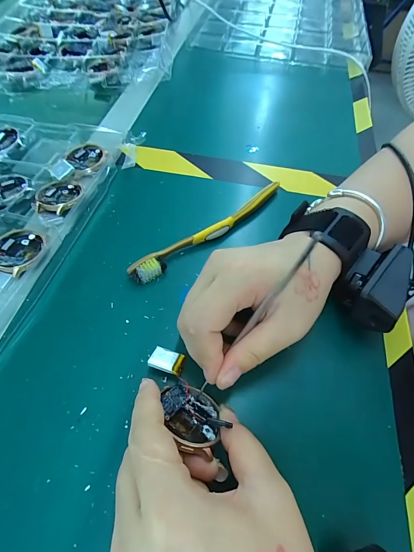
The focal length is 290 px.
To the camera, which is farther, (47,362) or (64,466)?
(47,362)

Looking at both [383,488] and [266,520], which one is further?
[383,488]

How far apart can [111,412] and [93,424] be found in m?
0.01

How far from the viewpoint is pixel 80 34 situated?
550 mm

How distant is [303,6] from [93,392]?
790mm

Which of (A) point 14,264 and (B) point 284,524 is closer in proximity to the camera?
(B) point 284,524

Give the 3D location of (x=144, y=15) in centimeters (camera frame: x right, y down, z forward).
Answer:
(-12.0, -49.3, 58.0)

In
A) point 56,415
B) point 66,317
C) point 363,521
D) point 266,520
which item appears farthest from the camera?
point 66,317

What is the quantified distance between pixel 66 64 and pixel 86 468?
571mm

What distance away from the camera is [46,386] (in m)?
0.19

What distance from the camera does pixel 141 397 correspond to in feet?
0.52

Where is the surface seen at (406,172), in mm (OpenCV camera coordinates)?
(158, -81, 243)

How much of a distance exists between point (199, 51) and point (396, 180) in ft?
1.41

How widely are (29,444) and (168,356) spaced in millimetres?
99

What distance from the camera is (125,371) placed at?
0.663 feet

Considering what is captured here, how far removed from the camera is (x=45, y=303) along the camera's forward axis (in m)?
0.23

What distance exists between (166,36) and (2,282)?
49.9 centimetres

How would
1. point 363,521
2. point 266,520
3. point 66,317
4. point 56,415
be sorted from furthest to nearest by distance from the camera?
point 66,317 → point 56,415 → point 363,521 → point 266,520

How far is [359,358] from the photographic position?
216mm

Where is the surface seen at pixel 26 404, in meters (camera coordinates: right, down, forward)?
(-0.119, 0.086, 0.186)

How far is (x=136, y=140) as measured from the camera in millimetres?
340

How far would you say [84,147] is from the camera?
0.33 m

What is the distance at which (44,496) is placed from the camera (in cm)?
15.9
